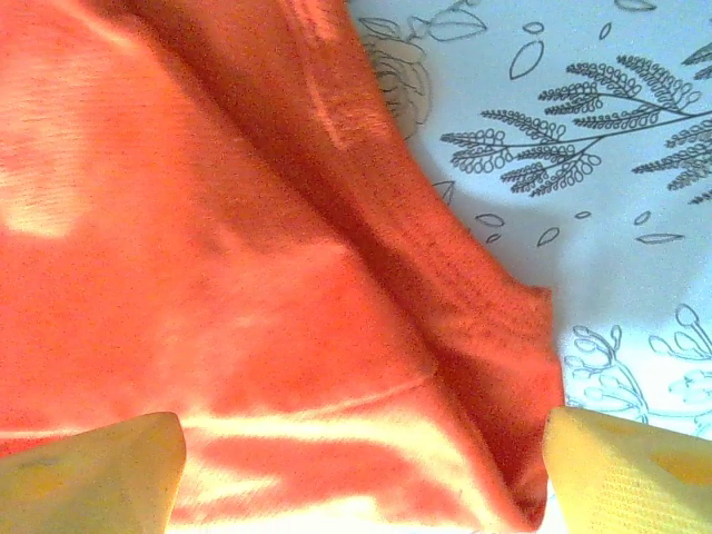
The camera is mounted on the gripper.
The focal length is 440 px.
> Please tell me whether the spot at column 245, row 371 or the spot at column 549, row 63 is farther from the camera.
It's the spot at column 245, row 371.
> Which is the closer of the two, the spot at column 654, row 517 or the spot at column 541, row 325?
The spot at column 654, row 517 is in front.
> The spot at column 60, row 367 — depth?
143 mm from the camera.
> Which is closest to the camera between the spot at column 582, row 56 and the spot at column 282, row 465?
That's the spot at column 582, row 56.
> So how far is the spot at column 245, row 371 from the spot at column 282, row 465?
Roughly 34 mm in a straight line.
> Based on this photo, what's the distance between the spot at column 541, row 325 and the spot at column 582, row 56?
That's roughly 63 mm.
